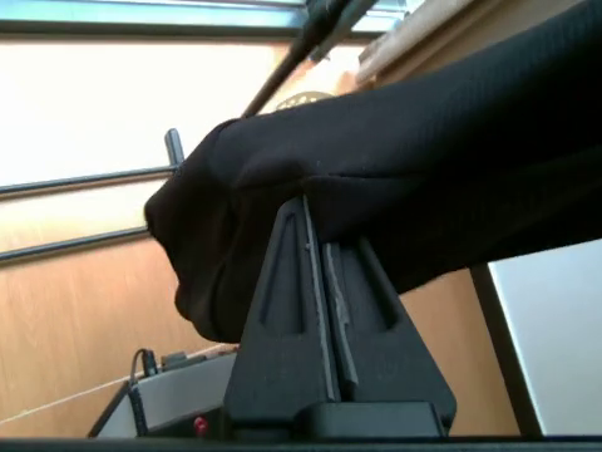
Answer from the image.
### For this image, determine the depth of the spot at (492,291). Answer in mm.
1574

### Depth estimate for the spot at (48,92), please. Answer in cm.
108.4

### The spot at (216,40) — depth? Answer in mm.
1366

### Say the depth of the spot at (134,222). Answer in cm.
111.5

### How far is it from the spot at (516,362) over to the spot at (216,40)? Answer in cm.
156.2

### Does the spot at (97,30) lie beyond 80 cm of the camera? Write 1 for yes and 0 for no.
1

